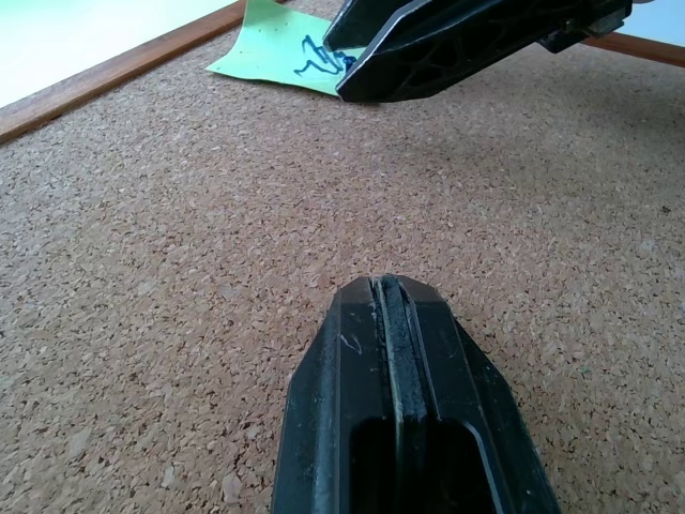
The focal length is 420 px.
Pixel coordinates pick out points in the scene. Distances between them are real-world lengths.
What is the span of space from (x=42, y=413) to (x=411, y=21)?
0.15m

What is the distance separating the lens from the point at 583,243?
0.413 ft

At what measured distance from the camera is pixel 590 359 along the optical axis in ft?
0.33

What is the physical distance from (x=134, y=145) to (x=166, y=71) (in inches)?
2.22

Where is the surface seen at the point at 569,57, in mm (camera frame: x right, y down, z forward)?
(112, -101, 204)

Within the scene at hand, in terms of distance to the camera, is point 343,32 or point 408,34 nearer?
point 408,34

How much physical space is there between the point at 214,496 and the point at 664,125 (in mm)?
203

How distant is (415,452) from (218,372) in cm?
5.4

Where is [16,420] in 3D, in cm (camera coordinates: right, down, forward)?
(-7.0, 3.4, 8.9)

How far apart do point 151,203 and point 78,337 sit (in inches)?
1.88

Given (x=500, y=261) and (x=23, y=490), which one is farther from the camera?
(x=500, y=261)

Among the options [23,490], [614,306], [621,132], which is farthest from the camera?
[621,132]

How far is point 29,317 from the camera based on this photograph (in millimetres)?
105

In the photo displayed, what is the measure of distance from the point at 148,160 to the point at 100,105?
46mm

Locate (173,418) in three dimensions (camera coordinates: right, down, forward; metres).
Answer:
(-0.036, 0.034, 0.090)

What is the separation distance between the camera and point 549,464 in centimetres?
8.6

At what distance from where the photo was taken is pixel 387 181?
0.14m

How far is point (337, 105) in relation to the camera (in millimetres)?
171

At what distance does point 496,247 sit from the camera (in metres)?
0.12

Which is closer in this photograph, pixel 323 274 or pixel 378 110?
pixel 323 274

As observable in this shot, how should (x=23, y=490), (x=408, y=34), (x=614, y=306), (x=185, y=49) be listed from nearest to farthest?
(x=23, y=490) → (x=614, y=306) → (x=408, y=34) → (x=185, y=49)

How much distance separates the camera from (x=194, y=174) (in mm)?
141

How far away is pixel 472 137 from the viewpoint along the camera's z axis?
159 millimetres
